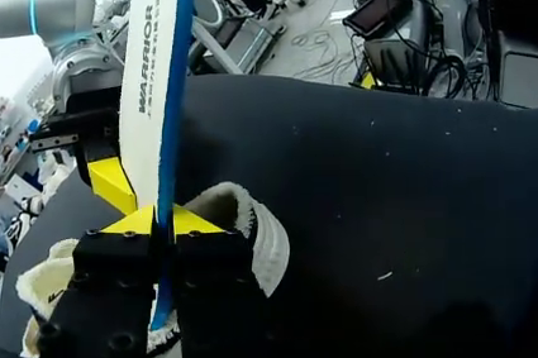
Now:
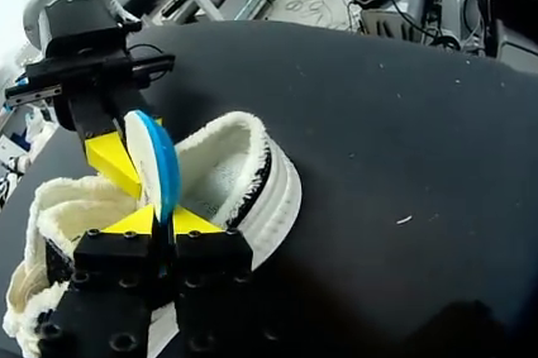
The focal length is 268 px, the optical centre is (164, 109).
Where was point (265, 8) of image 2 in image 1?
[271, 45]
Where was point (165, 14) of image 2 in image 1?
hidden
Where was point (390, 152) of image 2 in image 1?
[377, 210]
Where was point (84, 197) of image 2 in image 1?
hidden
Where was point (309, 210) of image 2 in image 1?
[299, 266]
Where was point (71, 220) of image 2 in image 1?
hidden
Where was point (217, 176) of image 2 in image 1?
hidden
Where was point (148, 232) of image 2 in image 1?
on the gripper
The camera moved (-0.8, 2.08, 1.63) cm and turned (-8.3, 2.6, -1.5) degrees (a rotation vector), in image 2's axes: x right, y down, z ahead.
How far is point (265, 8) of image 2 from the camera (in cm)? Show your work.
Same point in image 1: (271, 45)
Lens distortion: too large to triangulate
Depth ≈ 171.2 cm
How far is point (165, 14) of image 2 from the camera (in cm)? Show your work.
Same point in image 1: hidden, so can't triangulate
Depth ≈ 213.8 cm
